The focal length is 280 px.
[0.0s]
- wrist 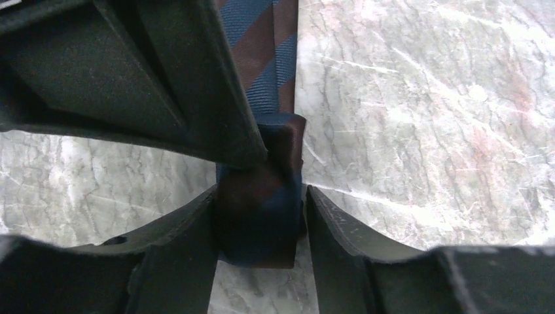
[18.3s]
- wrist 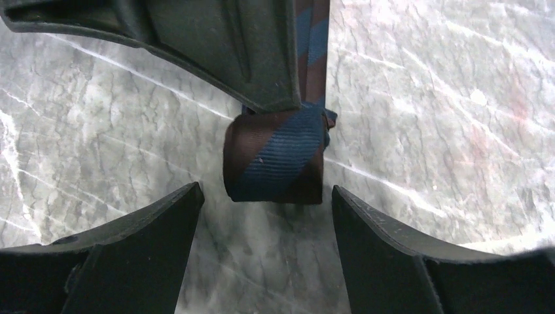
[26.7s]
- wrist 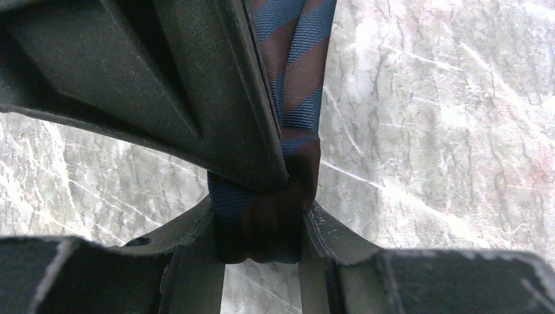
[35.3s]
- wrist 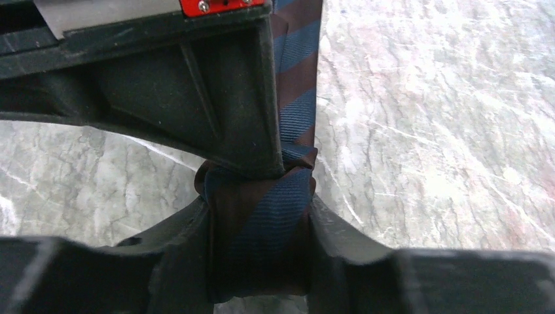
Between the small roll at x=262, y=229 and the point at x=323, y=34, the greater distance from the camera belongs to the point at x=323, y=34.
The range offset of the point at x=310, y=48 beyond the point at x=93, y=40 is 117 mm.
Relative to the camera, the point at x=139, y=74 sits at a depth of 87 mm.
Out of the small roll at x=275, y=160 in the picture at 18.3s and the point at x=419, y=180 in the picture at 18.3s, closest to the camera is the small roll at x=275, y=160 in the picture at 18.3s.
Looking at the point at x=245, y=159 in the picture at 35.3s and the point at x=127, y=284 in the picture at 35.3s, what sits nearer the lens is the point at x=127, y=284 in the picture at 35.3s.
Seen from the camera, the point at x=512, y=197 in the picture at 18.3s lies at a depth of 159 mm.
